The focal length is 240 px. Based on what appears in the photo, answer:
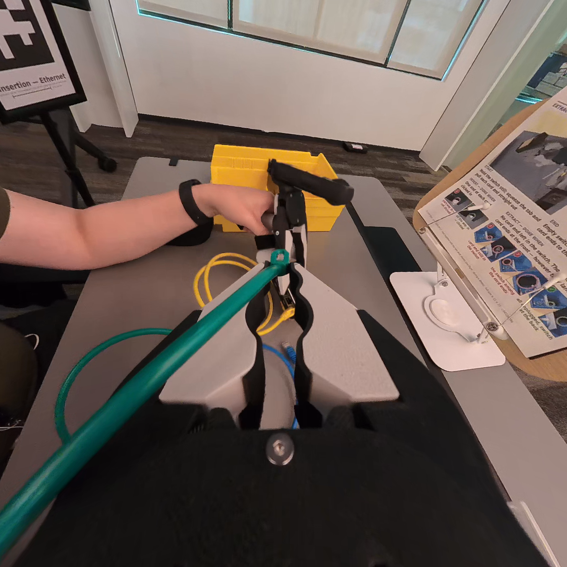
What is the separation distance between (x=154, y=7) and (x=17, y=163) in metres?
1.604

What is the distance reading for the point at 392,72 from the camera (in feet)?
7.993

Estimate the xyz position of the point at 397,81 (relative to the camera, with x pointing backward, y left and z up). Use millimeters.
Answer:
(-2504, -1195, 2122)

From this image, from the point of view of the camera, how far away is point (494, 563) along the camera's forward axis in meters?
0.037

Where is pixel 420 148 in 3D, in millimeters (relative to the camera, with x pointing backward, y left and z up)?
(-3116, -1797, 1774)

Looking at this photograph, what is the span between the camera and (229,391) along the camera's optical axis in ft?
0.220

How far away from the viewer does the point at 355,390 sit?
0.066 m

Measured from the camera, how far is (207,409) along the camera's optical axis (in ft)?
0.207

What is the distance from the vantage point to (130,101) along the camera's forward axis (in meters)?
2.173

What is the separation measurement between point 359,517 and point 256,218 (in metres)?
0.357

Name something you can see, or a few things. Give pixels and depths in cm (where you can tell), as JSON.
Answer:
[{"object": "instruction board", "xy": [506, 245], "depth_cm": 33.1}, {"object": "yellow bin", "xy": [245, 165], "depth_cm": 61.9}, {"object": "easel", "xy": [30, 55], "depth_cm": 57.7}, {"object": "green cord", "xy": [153, 377]}]

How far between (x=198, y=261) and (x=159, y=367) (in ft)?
1.417

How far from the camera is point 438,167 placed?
2.900m

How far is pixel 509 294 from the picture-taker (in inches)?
12.40

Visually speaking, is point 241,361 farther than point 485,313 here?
No

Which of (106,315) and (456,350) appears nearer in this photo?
(106,315)

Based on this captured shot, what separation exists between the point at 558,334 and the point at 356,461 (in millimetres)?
377

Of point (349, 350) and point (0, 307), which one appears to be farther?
point (0, 307)
